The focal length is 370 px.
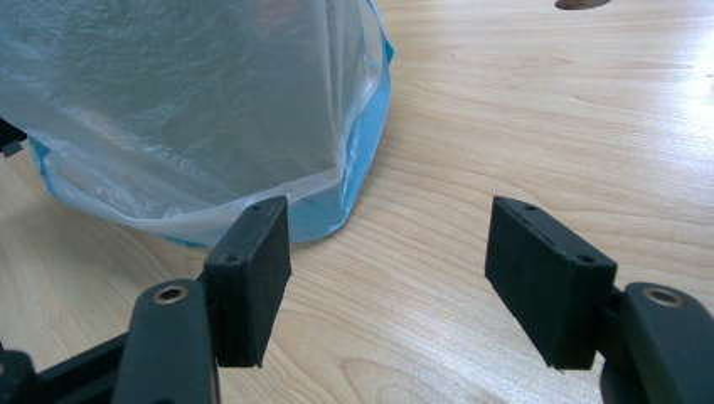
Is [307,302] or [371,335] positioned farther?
[307,302]

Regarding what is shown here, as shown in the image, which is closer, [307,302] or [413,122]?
[307,302]

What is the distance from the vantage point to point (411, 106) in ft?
0.96

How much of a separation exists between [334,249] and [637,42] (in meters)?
0.28

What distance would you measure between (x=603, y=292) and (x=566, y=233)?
0.049 ft

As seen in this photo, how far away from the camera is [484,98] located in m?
0.28

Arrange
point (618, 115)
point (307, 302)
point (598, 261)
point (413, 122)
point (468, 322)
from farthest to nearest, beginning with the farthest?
point (413, 122) → point (618, 115) → point (307, 302) → point (468, 322) → point (598, 261)

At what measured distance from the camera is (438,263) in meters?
0.18

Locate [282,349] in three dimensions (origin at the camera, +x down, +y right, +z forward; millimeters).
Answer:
(67, -34, 166)

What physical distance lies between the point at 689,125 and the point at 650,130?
18 mm

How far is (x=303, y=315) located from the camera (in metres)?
0.18

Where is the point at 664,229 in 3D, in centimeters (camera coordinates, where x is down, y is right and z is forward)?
(1.3, 13.7, 16.1)

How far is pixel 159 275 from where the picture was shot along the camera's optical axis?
223 mm

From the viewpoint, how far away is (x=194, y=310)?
6.3 cm

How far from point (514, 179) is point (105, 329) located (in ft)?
0.80

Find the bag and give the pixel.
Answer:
(186, 93)

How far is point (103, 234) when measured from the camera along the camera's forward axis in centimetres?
27.0

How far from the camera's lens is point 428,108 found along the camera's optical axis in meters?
0.28
